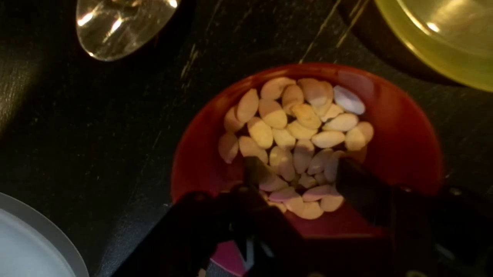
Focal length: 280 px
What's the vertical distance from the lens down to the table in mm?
158
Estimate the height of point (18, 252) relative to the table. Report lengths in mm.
28
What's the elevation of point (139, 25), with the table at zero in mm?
21
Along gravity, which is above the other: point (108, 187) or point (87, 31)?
point (87, 31)
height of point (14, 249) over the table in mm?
28
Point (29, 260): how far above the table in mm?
27
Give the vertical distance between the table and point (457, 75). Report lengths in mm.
18
